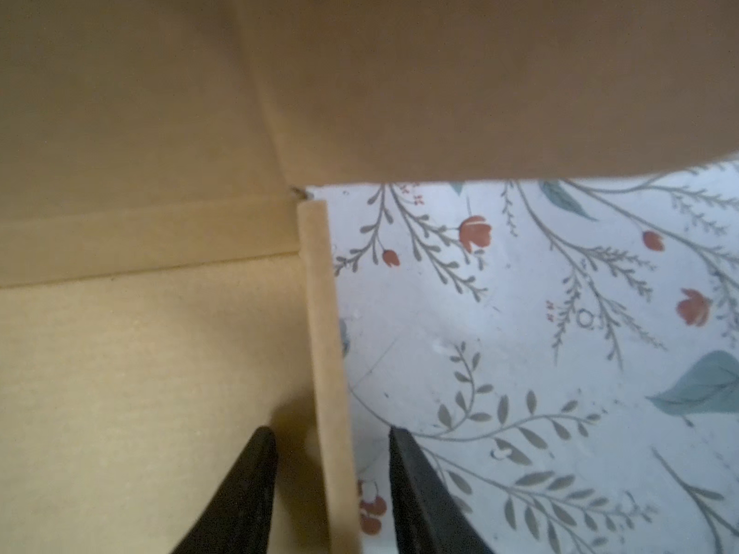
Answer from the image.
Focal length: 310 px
**Question:** Along the line the hand is pointing, how far ahead of the fingertips does the tan-brown cardboard paper box seen at (115, 324) lie in cm? Digits only.
**Answer:** 2.3

**Question:** What side-to-side motion aligns the claw with the tan-brown cardboard paper box seen at (115, 324) in cm? Digits only. Count right as positive.
**Answer:** -7.4

